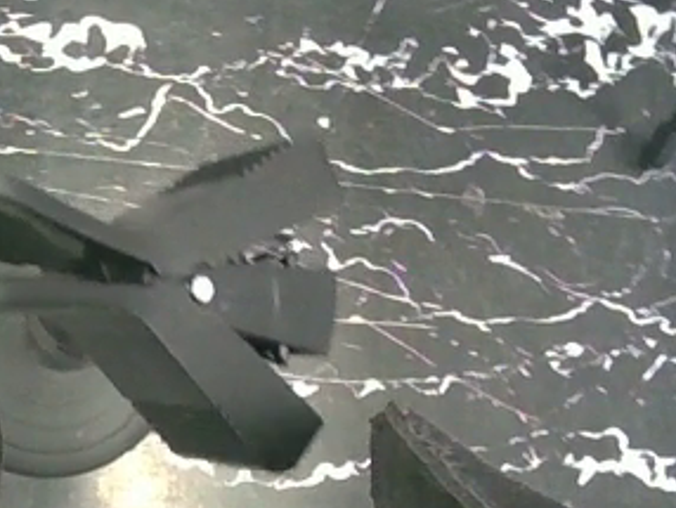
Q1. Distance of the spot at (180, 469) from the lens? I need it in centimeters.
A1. Close to 39 cm.

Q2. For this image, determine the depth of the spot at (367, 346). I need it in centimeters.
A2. Roughly 43 cm.

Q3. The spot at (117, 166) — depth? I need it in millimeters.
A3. Roughly 402 mm from the viewpoint.

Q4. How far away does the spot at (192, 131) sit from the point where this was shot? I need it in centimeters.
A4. Roughly 42 cm.

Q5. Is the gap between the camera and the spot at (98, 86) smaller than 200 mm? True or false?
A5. False

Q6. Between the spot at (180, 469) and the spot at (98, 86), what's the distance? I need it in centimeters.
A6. I get 17 cm.

